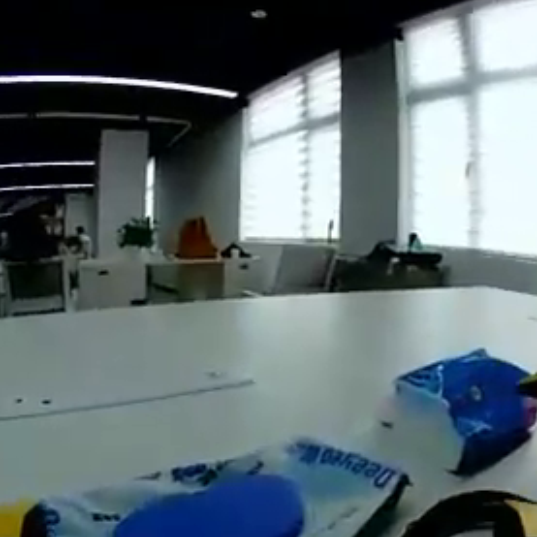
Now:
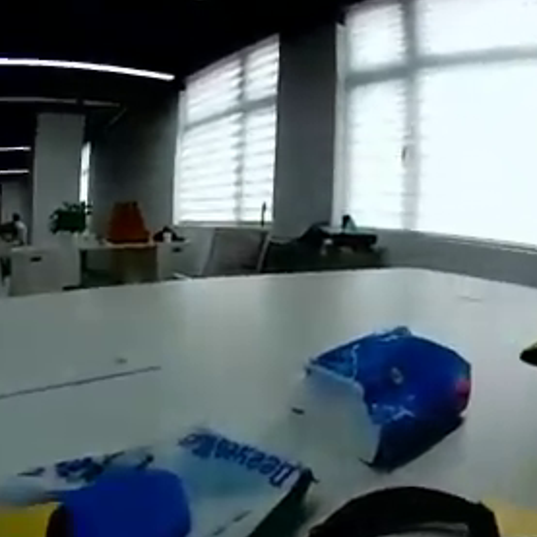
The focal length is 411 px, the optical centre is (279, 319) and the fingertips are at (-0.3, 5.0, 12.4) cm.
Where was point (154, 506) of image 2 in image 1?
[272, 505]
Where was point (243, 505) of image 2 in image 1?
[351, 503]
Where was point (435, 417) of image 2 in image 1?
[510, 431]
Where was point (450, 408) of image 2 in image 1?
[522, 423]
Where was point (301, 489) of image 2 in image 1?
[399, 491]
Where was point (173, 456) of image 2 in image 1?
[282, 462]
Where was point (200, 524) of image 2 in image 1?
[314, 520]
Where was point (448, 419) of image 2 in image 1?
[520, 433]
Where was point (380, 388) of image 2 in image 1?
[463, 404]
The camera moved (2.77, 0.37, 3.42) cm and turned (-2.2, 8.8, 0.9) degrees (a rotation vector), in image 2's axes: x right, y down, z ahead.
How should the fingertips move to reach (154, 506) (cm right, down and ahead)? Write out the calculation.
Same point in image 1: (272, 505)
Lens distortion: too large to triangulate
Estimated depth ≈ 18.6 cm
Right of the camera ≈ -6.3 cm
Down from the camera ≈ 9.5 cm
From the fingertips = (right, down, depth) - fingertips = (-6.3, 9.5, 18.6) - (-0.3, 5.0, 12.4) = (-6.0, 4.5, 6.2) cm
Between the fingers? no
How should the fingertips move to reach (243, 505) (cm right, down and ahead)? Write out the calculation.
Same point in image 1: (351, 503)
Lens distortion: too large to triangulate
Estimated depth ≈ 18.9 cm
Right of the camera ≈ -1.8 cm
Down from the camera ≈ 9.2 cm
From the fingertips = (right, down, depth) - fingertips = (-1.8, 9.2, 18.9) - (-0.3, 5.0, 12.4) = (-1.5, 4.2, 6.5) cm
Between the fingers? no
